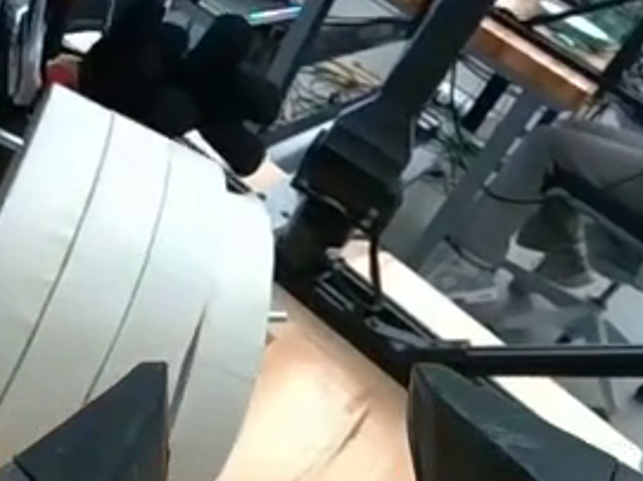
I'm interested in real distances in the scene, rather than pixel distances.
Now find how far the point at (342, 72) is from the point at (359, 13). -> 68.2 cm
Okay, the point at (342, 72) versus the point at (589, 67): which one's closer to the camera? -> the point at (589, 67)
how far is it the point at (589, 67) to the point at (247, 325) -> 178.9 cm
Tell me by how much the point at (359, 13) is farther from the camera than the point at (247, 325). -> 204.4 cm
Say the depth of the point at (46, 100). -> 20.3 cm
If you measured from the camera, would the point at (425, 292) or the point at (79, 124) be closer? -> the point at (79, 124)
How far do you reckon the point at (425, 292) is from the point at (79, 124)? -> 65.7 cm
